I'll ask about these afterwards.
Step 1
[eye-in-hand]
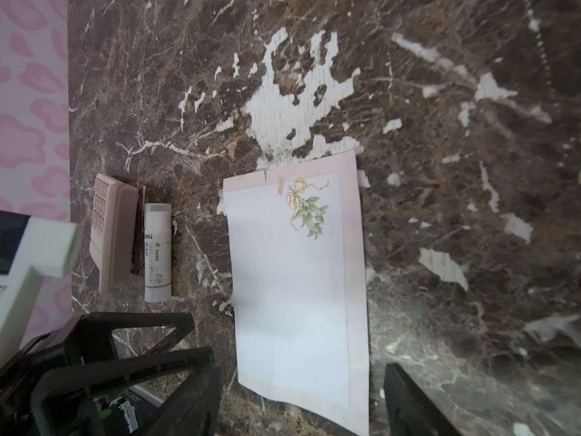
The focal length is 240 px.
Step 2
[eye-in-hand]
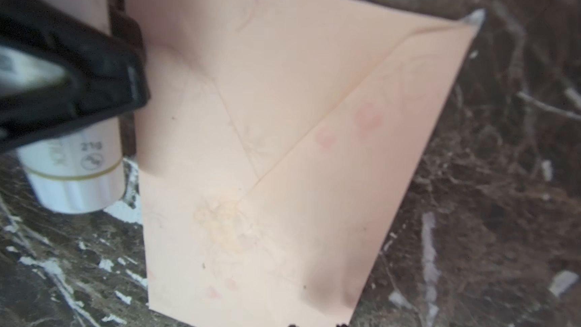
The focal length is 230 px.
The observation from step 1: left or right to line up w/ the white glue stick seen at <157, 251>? left
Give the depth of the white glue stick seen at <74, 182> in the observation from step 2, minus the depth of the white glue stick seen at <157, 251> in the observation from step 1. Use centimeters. -18.2 cm
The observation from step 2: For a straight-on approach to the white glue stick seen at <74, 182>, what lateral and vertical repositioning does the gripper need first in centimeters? left: 7.8 cm, up: 5.6 cm
